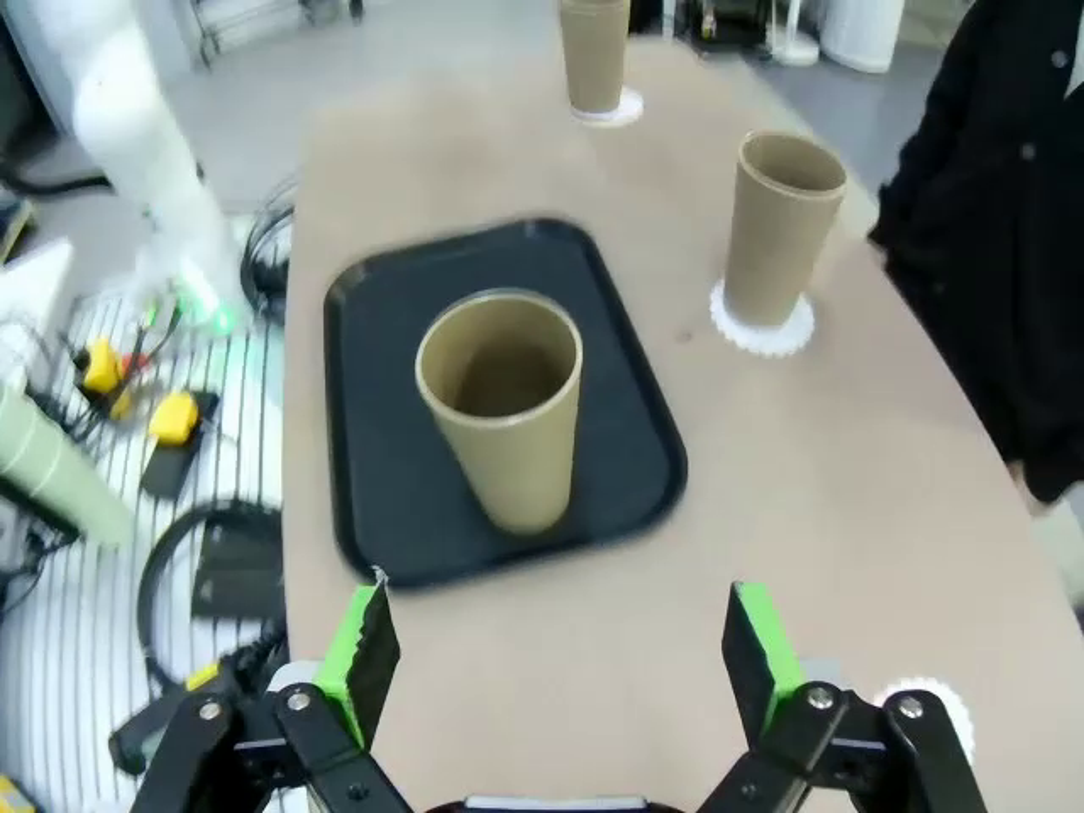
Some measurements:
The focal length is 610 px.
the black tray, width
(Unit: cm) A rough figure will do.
My estimate is 26 centimeters.
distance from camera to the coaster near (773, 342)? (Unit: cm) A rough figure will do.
Estimated at 51 centimeters.
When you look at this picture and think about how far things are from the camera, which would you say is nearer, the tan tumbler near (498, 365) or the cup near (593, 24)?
Should be the tan tumbler.
